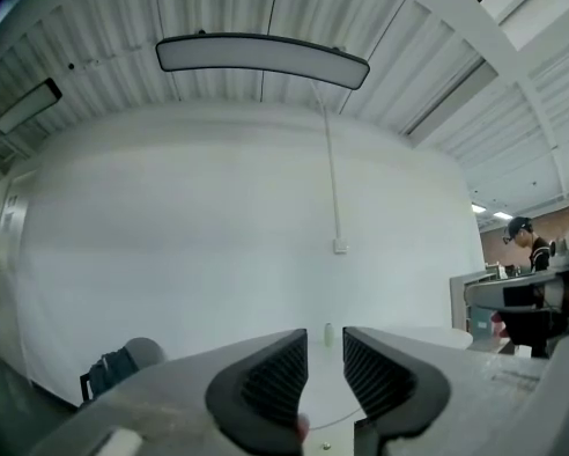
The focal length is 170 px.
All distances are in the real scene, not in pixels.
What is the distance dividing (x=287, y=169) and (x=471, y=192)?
12.615 ft

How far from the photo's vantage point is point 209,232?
3.291 ft

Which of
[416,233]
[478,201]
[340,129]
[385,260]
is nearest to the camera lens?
[385,260]

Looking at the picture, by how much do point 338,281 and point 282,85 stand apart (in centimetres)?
152.8

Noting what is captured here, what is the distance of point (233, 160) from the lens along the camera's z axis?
1154 millimetres

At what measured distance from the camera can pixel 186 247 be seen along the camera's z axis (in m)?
0.964

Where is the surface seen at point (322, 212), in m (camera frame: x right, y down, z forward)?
(0.244, -0.104, 1.121)

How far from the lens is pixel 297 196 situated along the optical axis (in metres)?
1.134

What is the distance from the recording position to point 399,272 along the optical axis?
41.86 inches

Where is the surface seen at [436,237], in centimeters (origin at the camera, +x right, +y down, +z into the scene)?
(134.8, 7.4, 119.8)

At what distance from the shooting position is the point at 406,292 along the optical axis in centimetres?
102.5

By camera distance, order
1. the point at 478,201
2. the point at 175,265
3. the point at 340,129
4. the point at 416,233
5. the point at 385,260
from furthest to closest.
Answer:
the point at 478,201, the point at 340,129, the point at 416,233, the point at 385,260, the point at 175,265

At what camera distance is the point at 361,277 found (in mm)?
1025

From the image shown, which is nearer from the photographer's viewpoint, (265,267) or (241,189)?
(265,267)

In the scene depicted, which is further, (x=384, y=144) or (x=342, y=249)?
(x=384, y=144)

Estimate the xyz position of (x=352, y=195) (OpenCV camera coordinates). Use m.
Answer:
(0.485, -0.246, 1.192)

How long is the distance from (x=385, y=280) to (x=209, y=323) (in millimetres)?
1130

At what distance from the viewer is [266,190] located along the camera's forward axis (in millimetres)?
1118

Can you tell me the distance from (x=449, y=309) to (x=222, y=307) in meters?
1.797

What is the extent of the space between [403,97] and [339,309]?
1784 millimetres

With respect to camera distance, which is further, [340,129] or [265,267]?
[340,129]

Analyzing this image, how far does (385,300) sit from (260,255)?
2.885ft

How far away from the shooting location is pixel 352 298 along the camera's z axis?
979 millimetres
